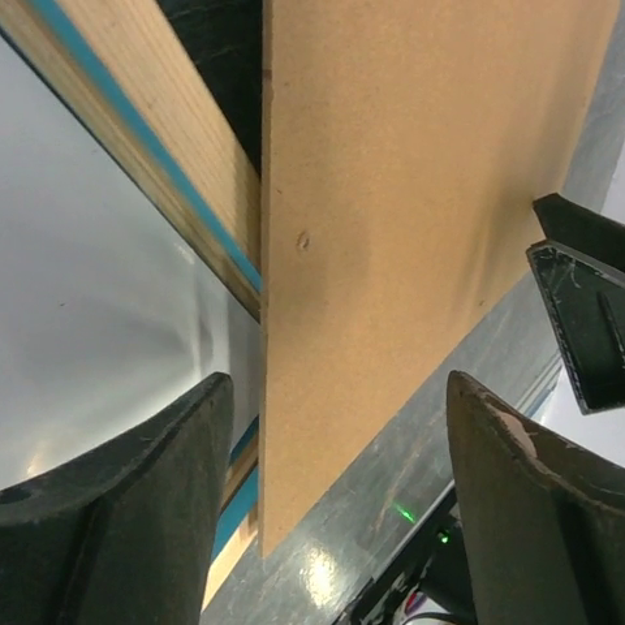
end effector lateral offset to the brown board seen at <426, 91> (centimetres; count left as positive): -2.9
